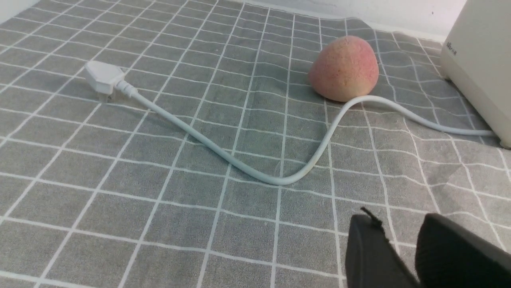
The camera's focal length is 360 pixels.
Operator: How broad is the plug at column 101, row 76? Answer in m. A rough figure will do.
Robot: Approximately 0.03 meters
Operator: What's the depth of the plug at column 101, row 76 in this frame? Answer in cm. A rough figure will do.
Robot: Approximately 34 centimeters
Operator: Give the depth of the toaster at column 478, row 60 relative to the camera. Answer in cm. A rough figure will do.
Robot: Approximately 46 centimeters
